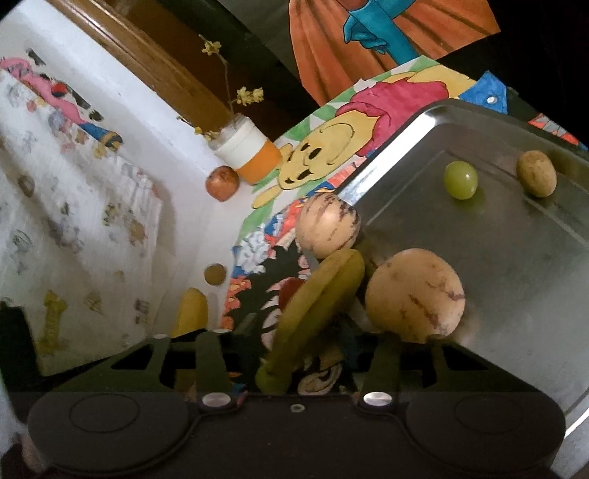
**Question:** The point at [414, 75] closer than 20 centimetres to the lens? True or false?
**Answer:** false

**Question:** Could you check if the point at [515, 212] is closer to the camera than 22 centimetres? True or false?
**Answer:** true

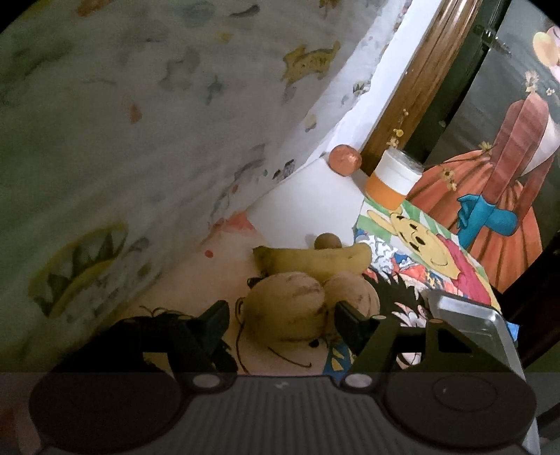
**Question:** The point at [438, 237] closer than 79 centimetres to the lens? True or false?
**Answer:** true

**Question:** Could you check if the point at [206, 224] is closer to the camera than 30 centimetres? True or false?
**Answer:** true

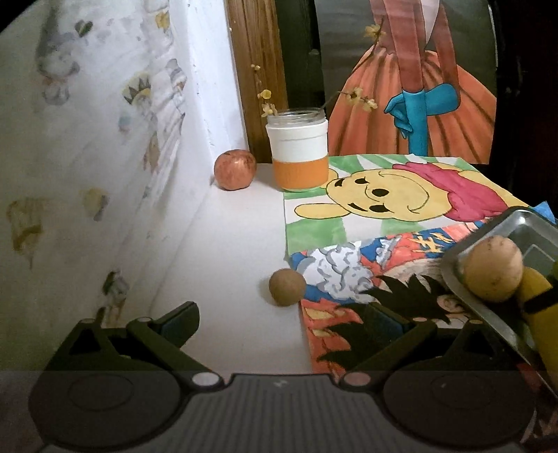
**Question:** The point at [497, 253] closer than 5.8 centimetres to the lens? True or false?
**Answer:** false

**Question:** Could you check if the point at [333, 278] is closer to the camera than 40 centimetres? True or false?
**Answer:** true

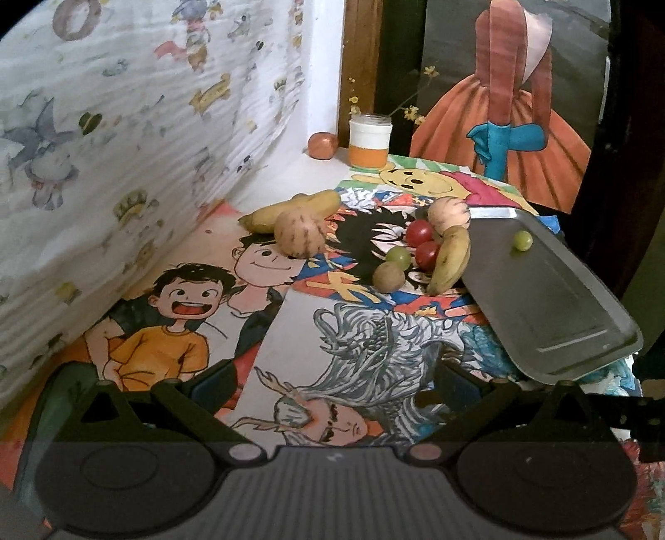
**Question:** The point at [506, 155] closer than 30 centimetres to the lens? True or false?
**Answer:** false

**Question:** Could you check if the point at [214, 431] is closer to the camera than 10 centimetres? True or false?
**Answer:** true

